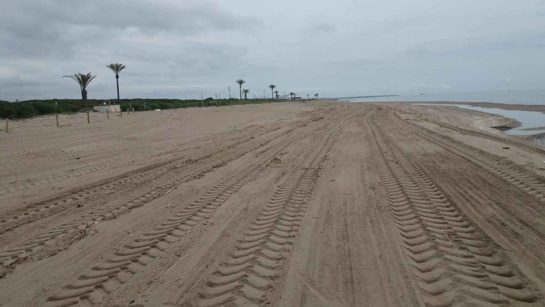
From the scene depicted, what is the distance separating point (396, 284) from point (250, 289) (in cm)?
131

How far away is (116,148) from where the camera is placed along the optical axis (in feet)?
40.7

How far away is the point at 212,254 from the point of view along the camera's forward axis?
3658 millimetres

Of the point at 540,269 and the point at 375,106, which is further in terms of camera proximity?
the point at 375,106

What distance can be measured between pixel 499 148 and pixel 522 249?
7436mm

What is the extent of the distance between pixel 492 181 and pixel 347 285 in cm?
471

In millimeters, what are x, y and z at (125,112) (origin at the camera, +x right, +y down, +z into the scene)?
(-17697, -4966, 39875)

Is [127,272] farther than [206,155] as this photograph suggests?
No

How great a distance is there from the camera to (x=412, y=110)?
1289 inches

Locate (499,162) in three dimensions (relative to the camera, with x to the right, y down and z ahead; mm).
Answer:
(5292, 219, 7734)

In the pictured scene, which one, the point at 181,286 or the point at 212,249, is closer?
the point at 181,286

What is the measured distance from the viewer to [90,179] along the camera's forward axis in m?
7.61

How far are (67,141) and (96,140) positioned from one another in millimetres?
1087

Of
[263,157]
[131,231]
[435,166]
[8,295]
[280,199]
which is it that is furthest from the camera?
[263,157]

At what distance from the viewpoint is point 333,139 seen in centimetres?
1245

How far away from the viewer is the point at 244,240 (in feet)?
13.2

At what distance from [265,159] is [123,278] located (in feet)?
19.6

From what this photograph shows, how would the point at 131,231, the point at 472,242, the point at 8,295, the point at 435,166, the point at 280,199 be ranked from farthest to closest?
the point at 435,166, the point at 280,199, the point at 131,231, the point at 472,242, the point at 8,295

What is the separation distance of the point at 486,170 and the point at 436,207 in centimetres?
305

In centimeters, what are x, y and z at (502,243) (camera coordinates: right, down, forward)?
(252, 99, 364)

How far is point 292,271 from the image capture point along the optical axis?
129 inches

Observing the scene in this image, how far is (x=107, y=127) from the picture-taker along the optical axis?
64.5ft

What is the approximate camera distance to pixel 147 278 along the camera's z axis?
10.6ft
